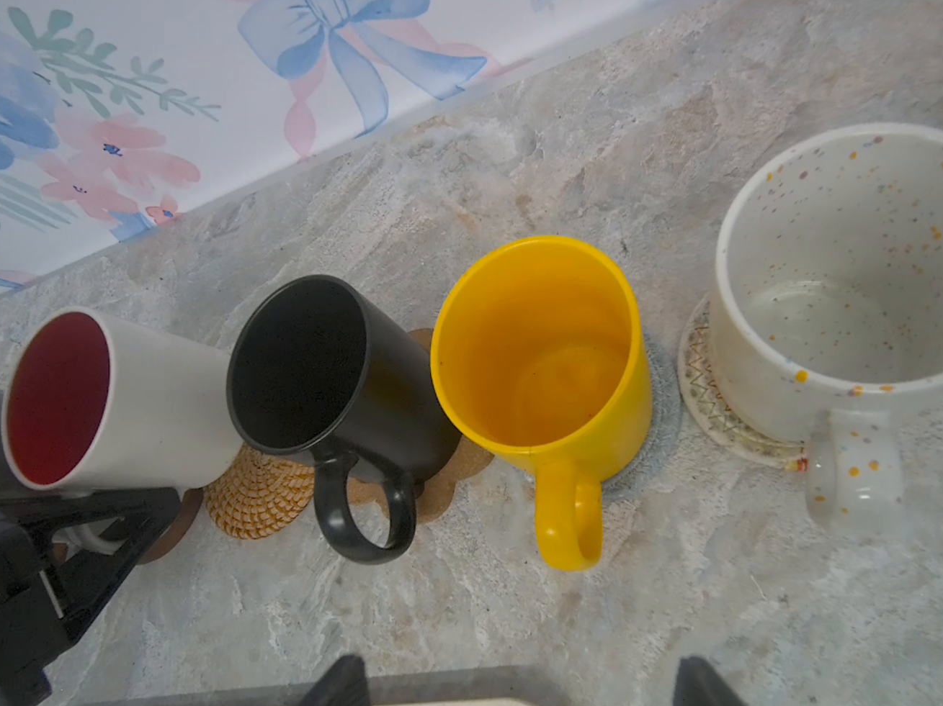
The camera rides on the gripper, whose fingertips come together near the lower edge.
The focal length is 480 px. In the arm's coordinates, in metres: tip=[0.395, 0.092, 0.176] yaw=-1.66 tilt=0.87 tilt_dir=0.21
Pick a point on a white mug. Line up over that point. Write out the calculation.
White mug: at (150, 402)
Going straight down, the gripper lands at: (623, 632)
Offset right in the picture ≈ -0.207 m
Offset up in the picture ≈ 0.100 m
Picture right, in the arm's axes = (cos(yaw), sin(yaw)) = (cos(-1.66), sin(-1.66)) = (-0.089, -0.996)
Picture up, in the arm's axes = (-sin(yaw), cos(yaw)) = (0.996, -0.089)
Move = offset right × picture right + offset up × picture up = -0.207 × (-0.089, -0.996) + 0.100 × (0.996, -0.089) = (0.118, 0.197) m
Goal = tip + move = (0.395, 0.092) + (0.118, 0.197) = (0.513, 0.289) m
Distance to move = √(0.118² + 0.197²) = 0.230 m
Lined up before the move (within 0.02 m)? 0.230 ≥ 0.02, so no
